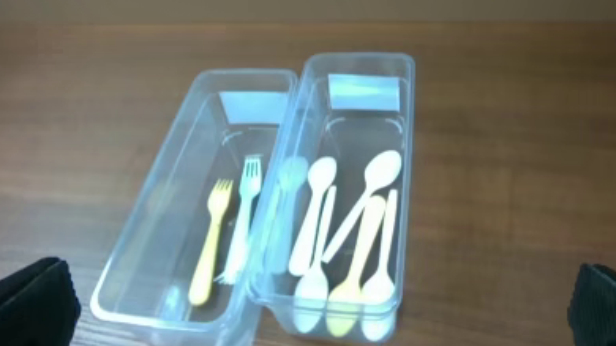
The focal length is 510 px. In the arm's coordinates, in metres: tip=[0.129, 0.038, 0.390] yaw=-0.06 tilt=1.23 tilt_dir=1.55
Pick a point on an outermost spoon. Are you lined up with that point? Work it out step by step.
Outermost spoon: at (343, 305)
Where the gripper would land if lowered straight down: below the image
Error right in the image: about -0.021 m
Error up in the image: about 0.132 m
Image right, in the arm's axes = (cos(yaw), sin(yaw)) = (cos(-0.06), sin(-0.06)) = (0.998, -0.060)
Image up, in the arm's axes = (-sin(yaw), cos(yaw)) = (0.060, 0.998)
Move = error right * image right + error up * image up = -0.021 * (0.998, -0.060) + 0.132 * (0.060, 0.998) = (-0.013, 0.133) m
New position = tip + move = (0.129, 0.038) + (-0.013, 0.133) = (0.116, 0.171) m
Length of the move = sqrt((-0.013)^2 + 0.133^2) = 0.134 m
Lined up (within 0.02 m)? 0.134 >= 0.02, so no
